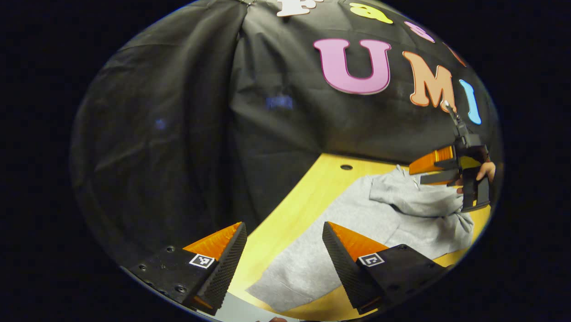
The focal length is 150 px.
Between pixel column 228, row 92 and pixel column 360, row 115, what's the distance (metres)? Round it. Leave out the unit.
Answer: 0.58
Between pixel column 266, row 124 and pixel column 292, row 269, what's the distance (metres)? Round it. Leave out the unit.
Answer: 0.61
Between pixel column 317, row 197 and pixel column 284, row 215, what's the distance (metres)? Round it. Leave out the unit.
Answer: 0.12
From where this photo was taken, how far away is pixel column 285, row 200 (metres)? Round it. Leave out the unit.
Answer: 0.41
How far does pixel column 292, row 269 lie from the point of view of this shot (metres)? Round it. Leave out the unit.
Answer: 0.19
